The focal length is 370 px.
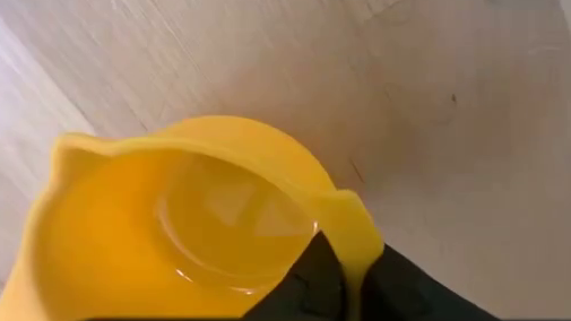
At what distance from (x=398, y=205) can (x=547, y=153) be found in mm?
41

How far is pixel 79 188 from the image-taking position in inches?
4.08

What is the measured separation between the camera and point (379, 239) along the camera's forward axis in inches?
3.07

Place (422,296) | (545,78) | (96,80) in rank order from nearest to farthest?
(422,296), (545,78), (96,80)

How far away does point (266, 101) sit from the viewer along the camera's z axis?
0.101 meters

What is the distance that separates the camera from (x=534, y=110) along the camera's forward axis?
0.284 feet

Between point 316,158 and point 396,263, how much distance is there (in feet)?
0.133

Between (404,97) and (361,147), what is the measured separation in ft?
0.057

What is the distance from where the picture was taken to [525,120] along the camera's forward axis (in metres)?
0.088

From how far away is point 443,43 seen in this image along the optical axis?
3.38 inches

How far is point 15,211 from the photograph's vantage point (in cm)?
13.6

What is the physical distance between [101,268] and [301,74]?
0.082m

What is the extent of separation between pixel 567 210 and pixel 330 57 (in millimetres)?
77

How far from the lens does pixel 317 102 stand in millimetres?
98

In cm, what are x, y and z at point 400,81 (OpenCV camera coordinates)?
(2.9, -2.0, 9.1)

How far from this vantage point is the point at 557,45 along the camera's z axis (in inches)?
3.17

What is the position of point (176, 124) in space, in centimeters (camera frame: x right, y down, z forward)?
(-3.1, -1.0, 10.8)

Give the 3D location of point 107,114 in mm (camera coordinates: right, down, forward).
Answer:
(-53, -14, 113)

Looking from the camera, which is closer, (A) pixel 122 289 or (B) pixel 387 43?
(B) pixel 387 43

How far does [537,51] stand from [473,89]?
0.016 m

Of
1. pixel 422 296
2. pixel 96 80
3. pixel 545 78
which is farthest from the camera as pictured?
pixel 96 80

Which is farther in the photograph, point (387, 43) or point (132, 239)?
point (132, 239)

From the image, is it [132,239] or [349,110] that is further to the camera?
[132,239]
